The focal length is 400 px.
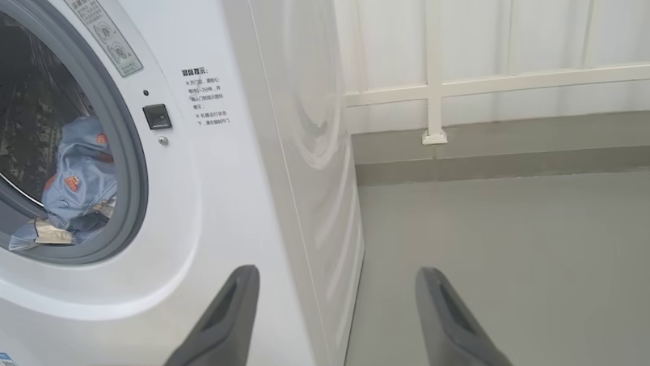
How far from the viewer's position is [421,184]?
4.030 feet

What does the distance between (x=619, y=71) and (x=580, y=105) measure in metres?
0.15

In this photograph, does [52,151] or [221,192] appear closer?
[221,192]

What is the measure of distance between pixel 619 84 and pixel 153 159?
54.04 inches

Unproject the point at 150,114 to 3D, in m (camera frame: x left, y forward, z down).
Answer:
(0.164, 0.383, -0.063)

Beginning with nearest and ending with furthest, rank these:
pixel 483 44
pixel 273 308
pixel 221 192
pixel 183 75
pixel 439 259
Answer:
pixel 183 75 → pixel 221 192 → pixel 273 308 → pixel 439 259 → pixel 483 44

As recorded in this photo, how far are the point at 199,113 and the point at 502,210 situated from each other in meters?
0.87

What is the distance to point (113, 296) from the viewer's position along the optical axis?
1.671 feet

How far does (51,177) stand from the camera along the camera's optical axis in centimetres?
58.8

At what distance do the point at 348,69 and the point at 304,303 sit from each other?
96.3 centimetres

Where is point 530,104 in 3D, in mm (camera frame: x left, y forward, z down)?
(-649, 1305, -248)

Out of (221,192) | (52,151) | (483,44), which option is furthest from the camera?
(483,44)

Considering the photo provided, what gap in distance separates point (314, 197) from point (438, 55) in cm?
85.2

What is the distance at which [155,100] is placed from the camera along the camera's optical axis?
377 mm

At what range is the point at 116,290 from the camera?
19.84 inches

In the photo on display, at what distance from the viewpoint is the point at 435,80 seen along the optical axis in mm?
1231

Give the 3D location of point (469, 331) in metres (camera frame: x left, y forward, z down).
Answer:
(-0.031, 0.083, 0.032)

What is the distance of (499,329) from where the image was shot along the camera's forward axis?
0.66 metres

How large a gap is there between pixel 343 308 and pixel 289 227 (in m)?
0.30

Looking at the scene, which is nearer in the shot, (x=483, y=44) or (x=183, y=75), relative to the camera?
(x=183, y=75)

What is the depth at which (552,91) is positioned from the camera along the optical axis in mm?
1277

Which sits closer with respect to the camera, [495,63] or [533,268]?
[533,268]

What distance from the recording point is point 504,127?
4.361 ft
